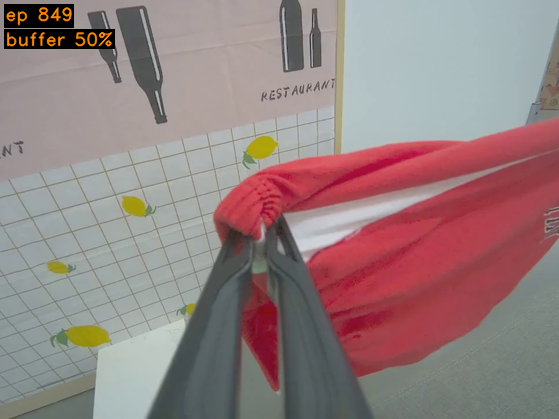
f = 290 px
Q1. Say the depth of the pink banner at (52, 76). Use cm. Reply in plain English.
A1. 38.6cm.

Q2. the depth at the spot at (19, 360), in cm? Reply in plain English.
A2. Around 58.3cm.

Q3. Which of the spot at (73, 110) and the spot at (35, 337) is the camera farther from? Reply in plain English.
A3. Probably the spot at (35, 337).

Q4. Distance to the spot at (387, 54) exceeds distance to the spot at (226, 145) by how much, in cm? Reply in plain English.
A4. Just about 10.3cm.

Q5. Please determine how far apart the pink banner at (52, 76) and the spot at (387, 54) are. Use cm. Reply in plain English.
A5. roughly 68.4cm

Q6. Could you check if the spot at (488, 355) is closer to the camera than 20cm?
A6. No

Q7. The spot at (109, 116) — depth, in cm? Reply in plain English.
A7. Roughly 44.9cm.

